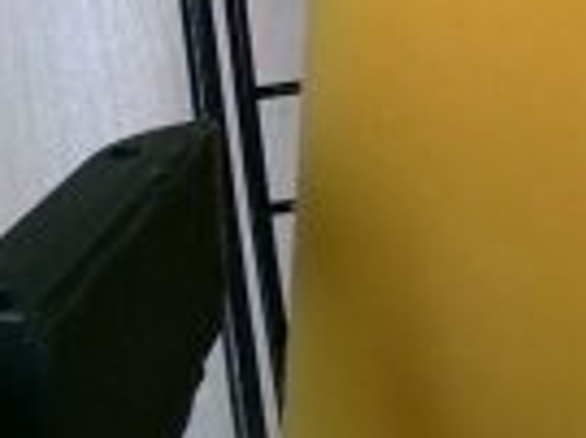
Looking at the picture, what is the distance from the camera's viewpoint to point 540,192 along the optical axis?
0.335 feet

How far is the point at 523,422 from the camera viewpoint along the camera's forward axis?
10.6 cm

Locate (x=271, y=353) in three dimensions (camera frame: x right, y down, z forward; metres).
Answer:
(-0.003, 0.024, 0.175)

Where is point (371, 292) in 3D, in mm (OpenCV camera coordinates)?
(9, 8, 108)

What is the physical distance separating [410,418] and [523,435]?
13 mm

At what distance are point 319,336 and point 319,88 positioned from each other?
0.028m

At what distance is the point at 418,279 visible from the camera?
106 mm

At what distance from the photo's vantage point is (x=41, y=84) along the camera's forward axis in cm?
18.2

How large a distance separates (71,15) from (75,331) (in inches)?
4.69

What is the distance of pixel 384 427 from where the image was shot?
0.109 m

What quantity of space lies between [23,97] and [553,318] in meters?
0.116

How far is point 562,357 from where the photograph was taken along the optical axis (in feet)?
0.341

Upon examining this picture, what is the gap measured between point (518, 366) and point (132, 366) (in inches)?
1.78

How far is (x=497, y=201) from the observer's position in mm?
103

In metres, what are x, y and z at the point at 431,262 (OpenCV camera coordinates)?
(0.016, 0.005, 0.106)

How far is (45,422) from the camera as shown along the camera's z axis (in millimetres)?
71

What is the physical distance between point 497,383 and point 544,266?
14mm

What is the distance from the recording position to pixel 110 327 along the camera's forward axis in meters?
0.076
